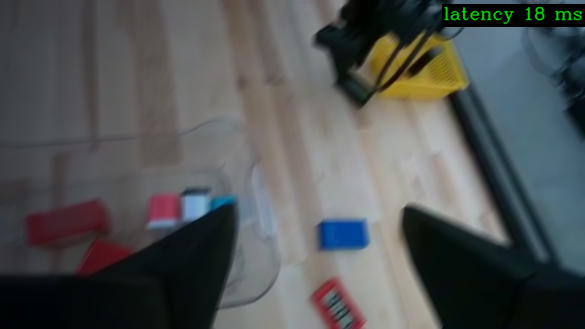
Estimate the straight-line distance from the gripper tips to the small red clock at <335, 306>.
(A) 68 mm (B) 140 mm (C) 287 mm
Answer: C
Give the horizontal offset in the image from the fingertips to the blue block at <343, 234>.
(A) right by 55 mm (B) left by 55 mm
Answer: A
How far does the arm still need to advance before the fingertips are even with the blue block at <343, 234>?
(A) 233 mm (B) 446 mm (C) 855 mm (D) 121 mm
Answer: A
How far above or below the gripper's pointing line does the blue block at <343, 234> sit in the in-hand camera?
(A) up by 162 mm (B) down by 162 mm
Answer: B
